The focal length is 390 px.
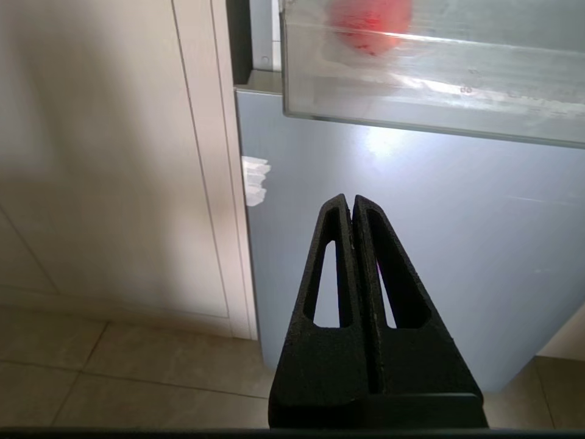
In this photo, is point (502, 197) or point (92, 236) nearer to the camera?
point (502, 197)

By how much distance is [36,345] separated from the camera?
42.48 inches

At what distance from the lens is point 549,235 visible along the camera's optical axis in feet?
1.907

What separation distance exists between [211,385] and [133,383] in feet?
0.648

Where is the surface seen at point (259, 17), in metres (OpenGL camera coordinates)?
(-0.040, 0.250, -0.488)

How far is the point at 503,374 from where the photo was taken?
2.921 ft

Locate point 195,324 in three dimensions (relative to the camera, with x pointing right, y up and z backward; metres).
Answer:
(-0.258, -0.282, -1.074)

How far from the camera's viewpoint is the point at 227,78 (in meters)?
0.574

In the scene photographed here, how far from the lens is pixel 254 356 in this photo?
1.062 meters

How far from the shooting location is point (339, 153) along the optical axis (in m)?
0.532

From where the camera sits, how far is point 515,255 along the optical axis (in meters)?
0.619

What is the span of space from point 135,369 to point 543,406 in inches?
41.87

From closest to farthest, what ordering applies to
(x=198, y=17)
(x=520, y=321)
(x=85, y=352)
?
(x=198, y=17) < (x=520, y=321) < (x=85, y=352)

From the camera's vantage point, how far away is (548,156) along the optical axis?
1.610ft

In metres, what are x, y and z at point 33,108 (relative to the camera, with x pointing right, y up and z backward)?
(-0.418, 0.180, -0.660)

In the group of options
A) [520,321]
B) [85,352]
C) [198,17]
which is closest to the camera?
[198,17]

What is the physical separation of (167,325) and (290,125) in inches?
31.16

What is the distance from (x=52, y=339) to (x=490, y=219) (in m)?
1.122

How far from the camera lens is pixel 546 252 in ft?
1.988

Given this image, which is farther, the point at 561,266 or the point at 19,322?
the point at 19,322

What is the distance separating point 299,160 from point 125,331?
0.822m

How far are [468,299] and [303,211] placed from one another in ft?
1.190
